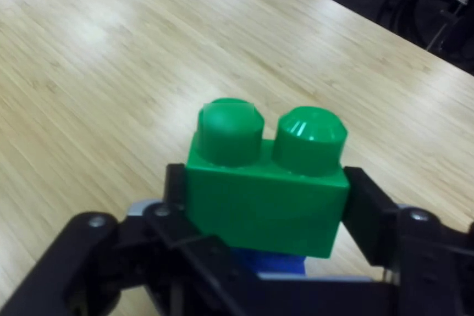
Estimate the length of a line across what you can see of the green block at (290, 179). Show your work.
True size ~ 6.0 cm
Endpoints: (185, 167), (348, 186)
Apparent size = sqrt((348 - 185)**2 + (186 - 167)**2) = 164 px
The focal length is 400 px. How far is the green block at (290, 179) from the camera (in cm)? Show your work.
Depth = focal length * true size / apparent size = 400 * 6.0 / 164 = 14.6 cm
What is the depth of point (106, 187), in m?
0.258
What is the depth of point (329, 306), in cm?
8.8
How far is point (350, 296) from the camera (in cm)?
9.1
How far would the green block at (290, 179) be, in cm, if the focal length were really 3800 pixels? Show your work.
Depth = focal length * true size / apparent size = 3800 * 6.0 / 164 = 139.0 cm
